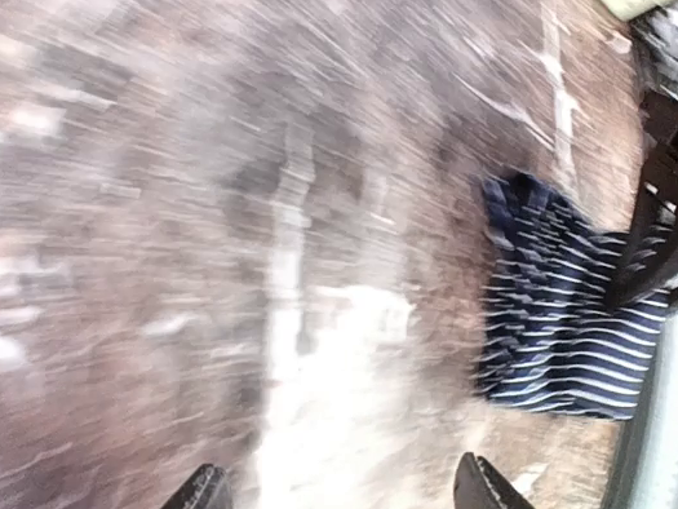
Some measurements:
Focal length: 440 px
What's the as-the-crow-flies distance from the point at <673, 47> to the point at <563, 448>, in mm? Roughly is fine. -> Roughly 479 millimeters
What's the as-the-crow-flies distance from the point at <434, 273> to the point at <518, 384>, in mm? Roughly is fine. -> Roughly 62 millimeters
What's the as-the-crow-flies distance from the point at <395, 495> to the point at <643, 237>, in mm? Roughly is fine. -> Roughly 163 millimeters
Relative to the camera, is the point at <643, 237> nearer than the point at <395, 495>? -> No
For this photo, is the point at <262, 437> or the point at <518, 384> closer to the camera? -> The point at <262, 437>
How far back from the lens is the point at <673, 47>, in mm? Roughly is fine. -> Roughly 380 millimeters
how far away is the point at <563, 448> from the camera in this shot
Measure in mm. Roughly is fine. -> Roughly 199 millimeters
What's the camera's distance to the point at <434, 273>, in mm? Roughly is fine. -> Roughly 179 millimeters
